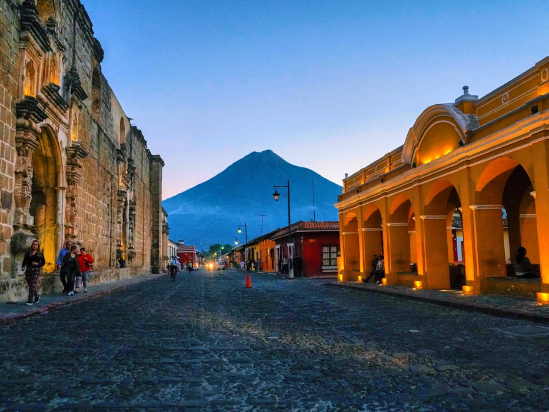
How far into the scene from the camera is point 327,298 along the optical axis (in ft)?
44.0

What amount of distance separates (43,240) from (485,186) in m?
13.8

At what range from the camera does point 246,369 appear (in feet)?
15.3

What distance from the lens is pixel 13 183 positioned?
1087 centimetres

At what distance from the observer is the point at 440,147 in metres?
14.7

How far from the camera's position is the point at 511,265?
47.8 feet

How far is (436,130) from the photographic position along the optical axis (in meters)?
14.9

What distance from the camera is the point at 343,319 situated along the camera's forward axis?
8443 millimetres

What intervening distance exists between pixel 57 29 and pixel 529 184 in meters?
16.5

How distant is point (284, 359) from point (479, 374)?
197 cm

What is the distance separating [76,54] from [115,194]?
29.8ft

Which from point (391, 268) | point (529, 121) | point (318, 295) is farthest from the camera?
point (391, 268)

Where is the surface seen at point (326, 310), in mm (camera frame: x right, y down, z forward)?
(1128, 2279, 10019)

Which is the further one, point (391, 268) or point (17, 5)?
point (391, 268)

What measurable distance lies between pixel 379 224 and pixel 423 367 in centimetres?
1683

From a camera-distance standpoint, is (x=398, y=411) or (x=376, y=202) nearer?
(x=398, y=411)

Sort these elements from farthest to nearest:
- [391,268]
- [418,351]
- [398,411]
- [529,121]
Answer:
[391,268]
[529,121]
[418,351]
[398,411]

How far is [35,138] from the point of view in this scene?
1161cm

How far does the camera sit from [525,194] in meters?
15.3

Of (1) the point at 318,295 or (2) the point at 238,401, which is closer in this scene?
(2) the point at 238,401

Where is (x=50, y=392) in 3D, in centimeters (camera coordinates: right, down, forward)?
(-187, 156, 380)

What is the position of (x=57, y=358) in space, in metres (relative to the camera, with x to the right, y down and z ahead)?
(-2.43, 1.70, 5.10)

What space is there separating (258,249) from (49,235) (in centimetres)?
4322
